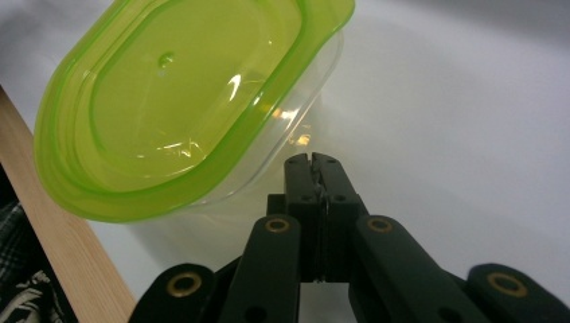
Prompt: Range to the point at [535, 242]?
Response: Estimated at 3.9 inches.

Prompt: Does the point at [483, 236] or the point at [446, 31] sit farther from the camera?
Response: The farther one is the point at [446, 31].

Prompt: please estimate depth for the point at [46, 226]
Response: 7.6 inches from the camera.

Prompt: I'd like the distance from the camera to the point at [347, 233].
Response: Somewhere near 3.0 inches.

